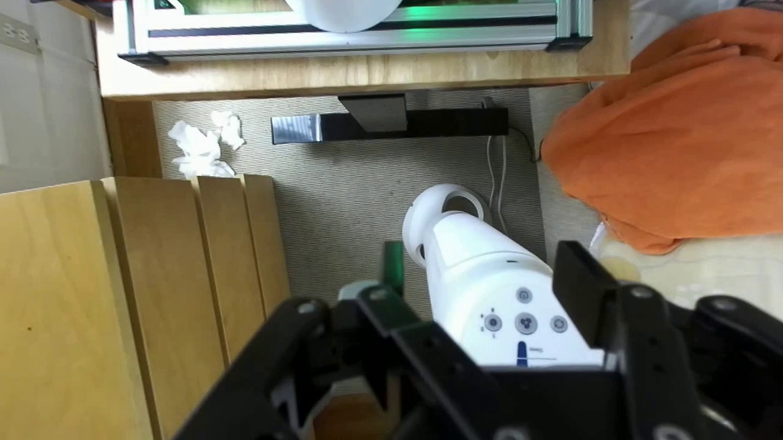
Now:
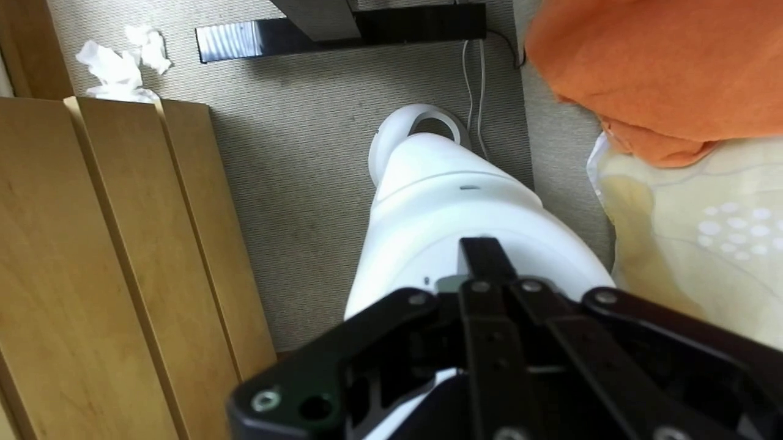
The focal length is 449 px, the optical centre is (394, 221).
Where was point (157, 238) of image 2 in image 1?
[236, 287]
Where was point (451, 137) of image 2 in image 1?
[476, 213]
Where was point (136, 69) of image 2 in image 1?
[217, 145]
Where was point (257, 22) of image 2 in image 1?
[321, 115]
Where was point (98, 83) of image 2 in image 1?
[182, 154]
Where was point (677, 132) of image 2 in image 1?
[653, 230]
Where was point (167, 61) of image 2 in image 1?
[241, 139]
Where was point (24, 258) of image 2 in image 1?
[164, 298]
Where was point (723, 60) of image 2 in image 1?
[682, 184]
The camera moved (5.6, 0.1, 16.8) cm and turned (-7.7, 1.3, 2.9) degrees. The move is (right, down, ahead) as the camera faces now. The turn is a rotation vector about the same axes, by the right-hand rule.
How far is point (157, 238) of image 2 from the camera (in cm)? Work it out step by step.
In image 1: (236, 287)
Lens distortion: small
Corrected for the turn = (236, 287) rotated by (7.7, -1.3, -2.9) degrees = (228, 235)
Disparity in x = 228 − 157 = 71 px
Pixels from centre = 228 − 394 = -166 px
Depth = (focal length × move right − pixels from centre × move ahead) ÷ disparity = (449 × 5.6 − (-166) × 16.8) ÷ 71 = (2514.4 − (-2788.8)) ÷ 71 = 5303.2 ÷ 71 = 74.7 cm
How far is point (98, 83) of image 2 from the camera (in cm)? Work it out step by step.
In image 1: (182, 154)
Lens distortion: small
Corrected for the turn = (182, 154) rotated by (7.7, -1.3, -2.9) degrees = (158, 101)
Disparity in x = 158 − 98 = 60 px
Pixels from centre = 158 − 394 = -236 px
Depth = (focal length × move right − pixels from centre × move ahead) ÷ disparity = (449 × 5.6 − (-236) × 16.8) ÷ 60 = (2514.4 − (-3964.8)) ÷ 60 = 6479.2 ÷ 60 = 108.0 cm
